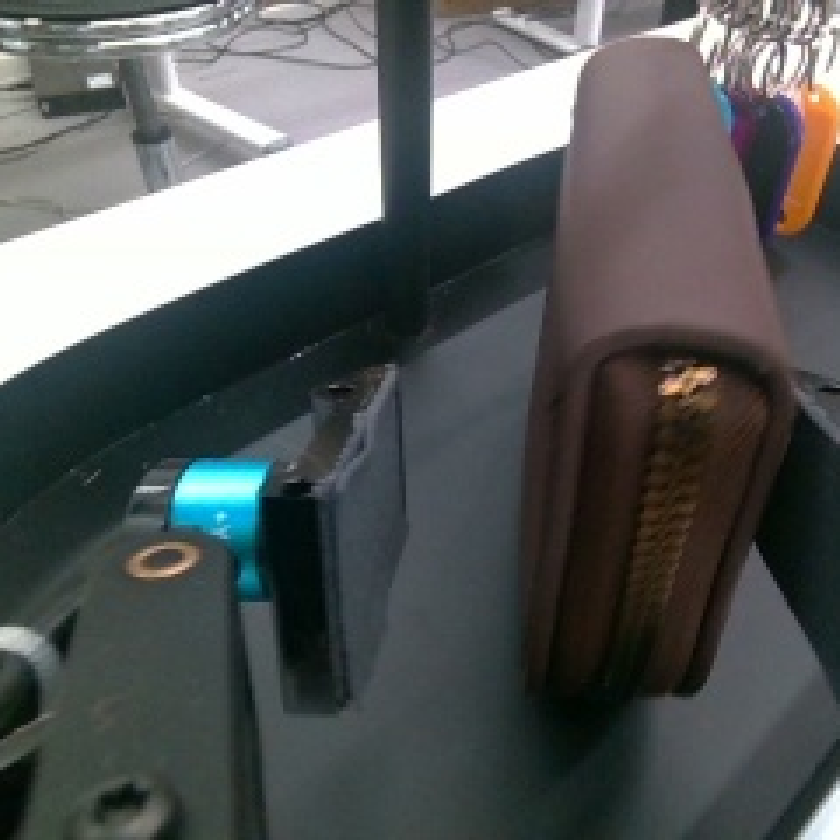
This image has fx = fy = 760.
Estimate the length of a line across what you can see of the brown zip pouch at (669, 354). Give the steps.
True span ≈ 10.4 cm
Edge pixels: (621, 693), (708, 80)
Apparent span = √((708 − 621)² + (693 − 80)²) = 619 px
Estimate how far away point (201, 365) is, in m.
0.178
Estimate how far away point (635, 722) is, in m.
0.138
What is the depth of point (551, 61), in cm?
205.9
